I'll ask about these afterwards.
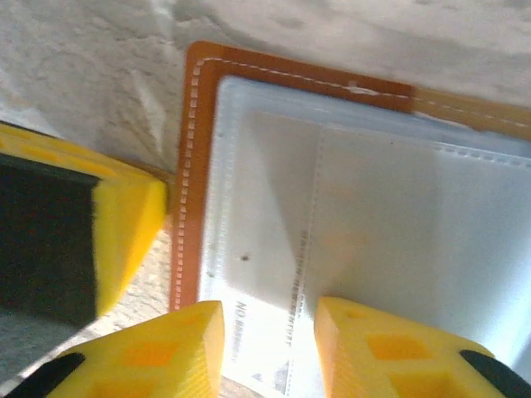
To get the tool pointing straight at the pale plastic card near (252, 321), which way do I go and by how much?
0.6 centimeters left, 1.3 centimeters down
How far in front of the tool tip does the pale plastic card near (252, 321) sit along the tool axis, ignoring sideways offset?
1.0 centimeters
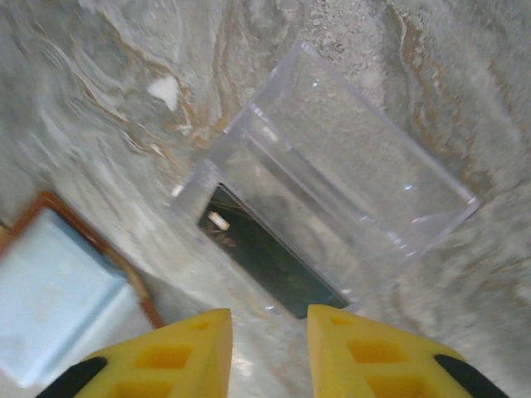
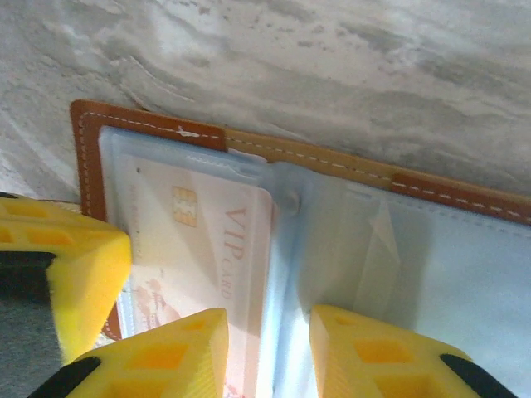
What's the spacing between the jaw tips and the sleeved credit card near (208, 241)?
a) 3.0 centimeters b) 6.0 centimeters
a)
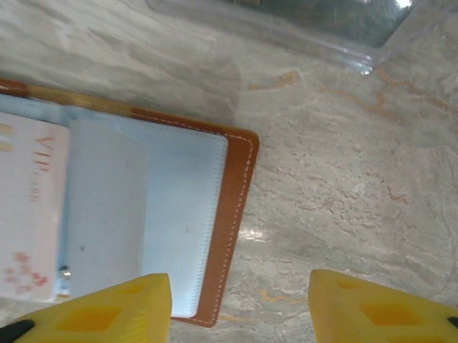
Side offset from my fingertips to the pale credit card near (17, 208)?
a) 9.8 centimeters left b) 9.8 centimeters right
a)
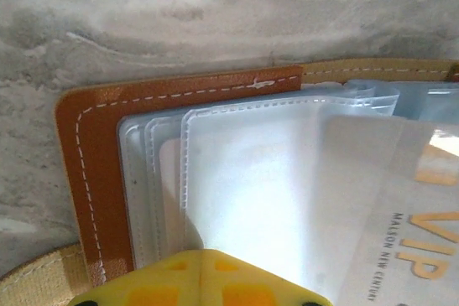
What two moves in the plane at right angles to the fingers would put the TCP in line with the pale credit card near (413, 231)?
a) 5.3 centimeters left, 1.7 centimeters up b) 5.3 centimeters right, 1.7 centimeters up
b)
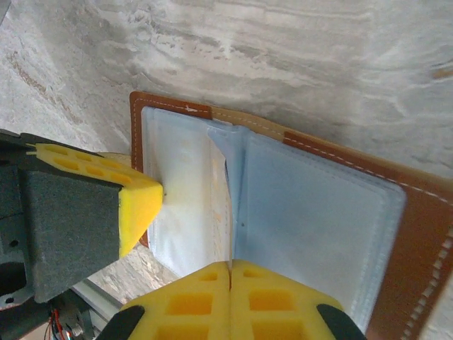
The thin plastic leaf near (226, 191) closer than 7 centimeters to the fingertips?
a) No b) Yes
b)
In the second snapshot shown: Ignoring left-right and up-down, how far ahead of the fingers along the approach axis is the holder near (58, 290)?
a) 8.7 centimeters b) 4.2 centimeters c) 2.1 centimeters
a)
